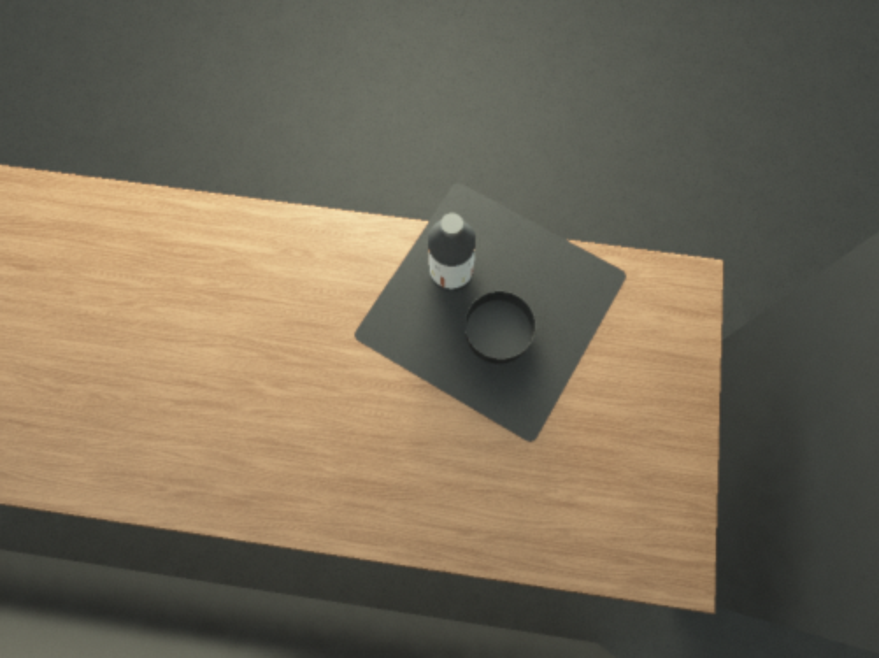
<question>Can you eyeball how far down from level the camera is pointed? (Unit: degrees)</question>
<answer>Roughly 73 degrees</answer>
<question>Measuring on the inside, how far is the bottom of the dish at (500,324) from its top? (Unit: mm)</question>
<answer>Roughly 36 millimetres</answer>
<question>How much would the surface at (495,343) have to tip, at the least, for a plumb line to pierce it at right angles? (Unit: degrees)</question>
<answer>Roughly 0 degrees</answer>
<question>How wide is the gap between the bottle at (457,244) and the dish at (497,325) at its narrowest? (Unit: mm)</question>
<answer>Roughly 38 millimetres</answer>
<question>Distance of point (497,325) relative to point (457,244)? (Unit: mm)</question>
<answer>Roughly 170 millimetres</answer>
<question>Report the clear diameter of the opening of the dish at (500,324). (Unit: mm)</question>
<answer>Roughly 105 millimetres</answer>
